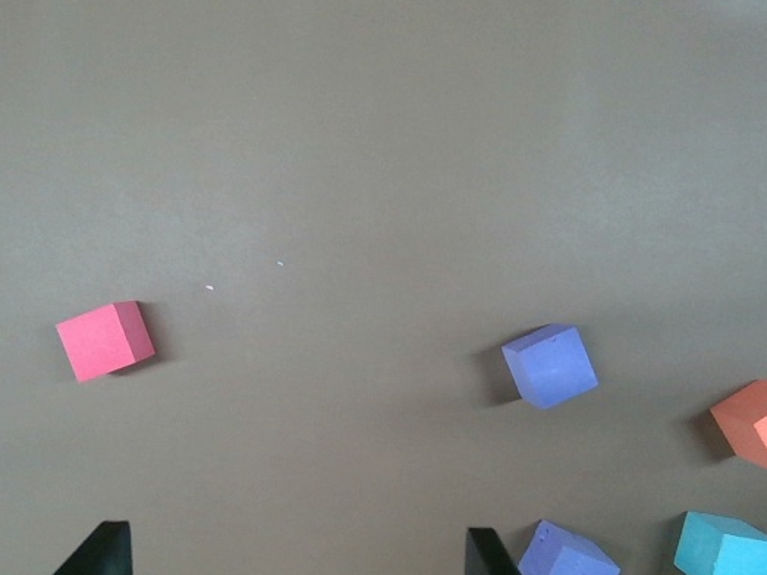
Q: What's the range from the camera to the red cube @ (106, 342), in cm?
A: 52.8
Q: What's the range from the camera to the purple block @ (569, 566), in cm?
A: 54.8
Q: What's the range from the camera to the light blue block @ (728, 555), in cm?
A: 54.5
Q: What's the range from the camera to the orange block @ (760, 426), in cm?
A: 52.8
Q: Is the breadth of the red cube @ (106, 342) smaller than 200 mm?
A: yes
